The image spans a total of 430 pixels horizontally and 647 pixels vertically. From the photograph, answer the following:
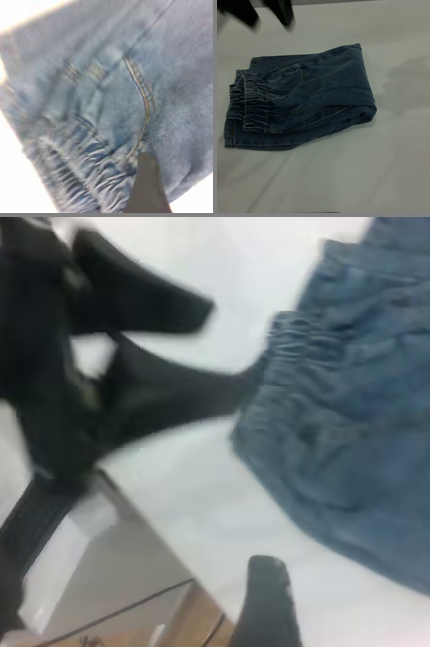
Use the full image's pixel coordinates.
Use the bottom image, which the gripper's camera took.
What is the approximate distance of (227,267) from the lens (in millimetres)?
527

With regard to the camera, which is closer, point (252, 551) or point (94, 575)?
point (252, 551)

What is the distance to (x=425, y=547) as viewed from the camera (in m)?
0.380

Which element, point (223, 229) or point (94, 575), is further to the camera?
point (94, 575)

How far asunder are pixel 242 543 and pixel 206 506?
50mm

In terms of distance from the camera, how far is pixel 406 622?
389 mm

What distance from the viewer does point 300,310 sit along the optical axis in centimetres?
46.7

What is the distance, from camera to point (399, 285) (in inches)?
16.13

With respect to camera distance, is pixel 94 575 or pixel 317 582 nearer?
pixel 317 582

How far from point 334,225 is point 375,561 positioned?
0.827 ft

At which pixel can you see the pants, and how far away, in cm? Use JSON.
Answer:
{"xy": [394, 423], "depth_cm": 40.4}

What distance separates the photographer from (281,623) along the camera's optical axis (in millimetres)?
97

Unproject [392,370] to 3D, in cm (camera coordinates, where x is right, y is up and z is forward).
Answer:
(12.1, 4.2, 40.8)

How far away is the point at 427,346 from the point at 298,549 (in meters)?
0.173

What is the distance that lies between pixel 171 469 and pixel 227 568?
109 mm

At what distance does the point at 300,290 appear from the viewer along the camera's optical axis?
47.2 cm

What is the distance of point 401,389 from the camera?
15.84 inches

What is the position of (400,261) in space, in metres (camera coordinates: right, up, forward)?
(0.127, 0.117, 0.412)
